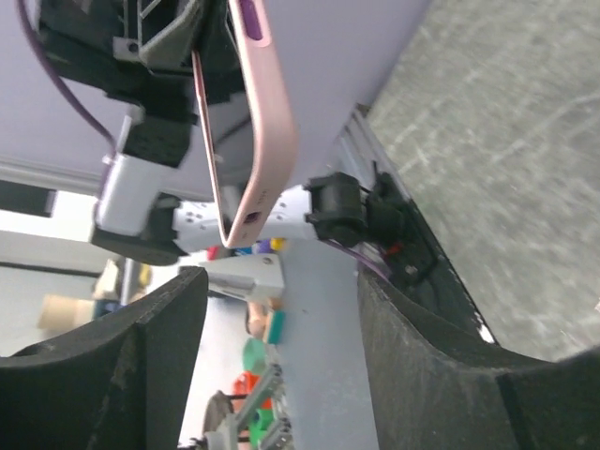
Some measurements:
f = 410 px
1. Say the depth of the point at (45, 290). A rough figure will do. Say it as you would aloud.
ten feet
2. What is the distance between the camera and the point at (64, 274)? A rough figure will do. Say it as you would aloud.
eleven feet
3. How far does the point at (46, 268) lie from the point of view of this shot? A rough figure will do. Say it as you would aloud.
ten feet
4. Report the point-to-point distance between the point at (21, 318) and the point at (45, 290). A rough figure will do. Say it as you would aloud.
one foot
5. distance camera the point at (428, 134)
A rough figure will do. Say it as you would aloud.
two feet
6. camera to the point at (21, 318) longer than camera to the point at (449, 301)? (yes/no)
yes
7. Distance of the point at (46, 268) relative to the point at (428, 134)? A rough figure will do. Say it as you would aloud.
eleven feet
